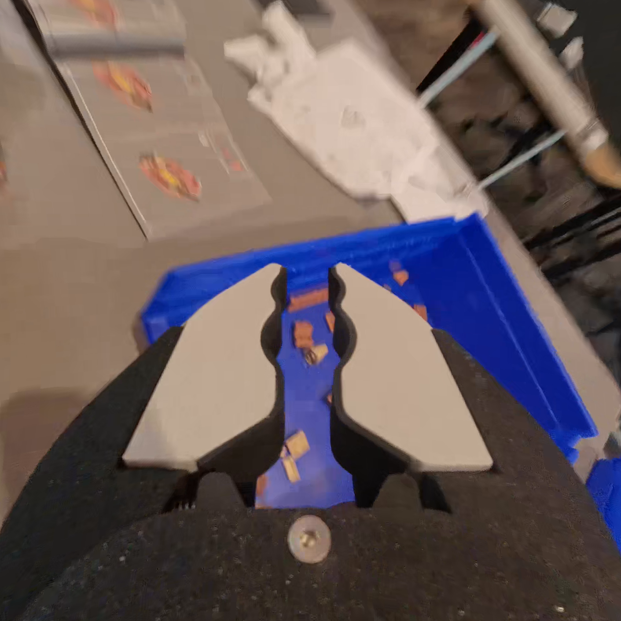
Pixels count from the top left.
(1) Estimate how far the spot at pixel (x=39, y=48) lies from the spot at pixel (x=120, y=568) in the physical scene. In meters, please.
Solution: They're about 0.425 m apart.
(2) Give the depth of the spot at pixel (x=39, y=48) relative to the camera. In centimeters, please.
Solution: 30.0 cm from the camera.
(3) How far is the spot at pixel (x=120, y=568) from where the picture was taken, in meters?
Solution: It's roughly 0.048 m from the lens.
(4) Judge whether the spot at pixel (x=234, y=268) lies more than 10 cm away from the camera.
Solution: Yes
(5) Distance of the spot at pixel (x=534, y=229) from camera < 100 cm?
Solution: No
